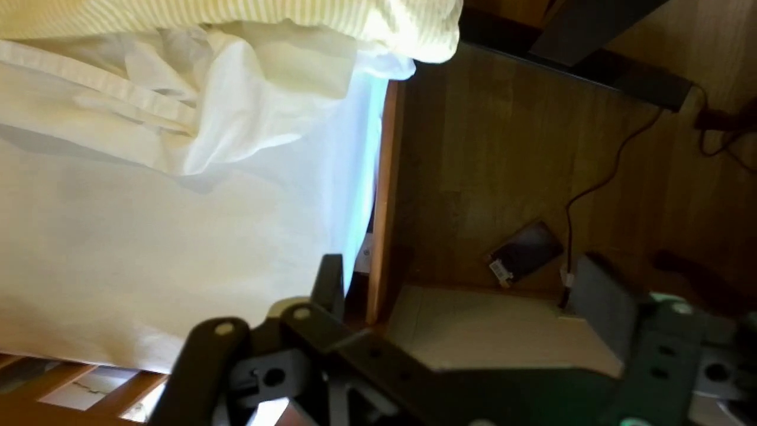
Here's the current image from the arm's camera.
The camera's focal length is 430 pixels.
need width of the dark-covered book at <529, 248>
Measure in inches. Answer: Somewhere near 5 in.
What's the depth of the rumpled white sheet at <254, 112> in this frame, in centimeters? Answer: The rumpled white sheet at <254, 112> sits about 40 cm away.
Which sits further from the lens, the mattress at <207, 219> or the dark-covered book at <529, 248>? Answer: The dark-covered book, by depth.
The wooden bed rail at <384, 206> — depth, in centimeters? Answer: About 66 cm from the camera.
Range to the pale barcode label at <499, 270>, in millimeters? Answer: It's about 1213 mm away.
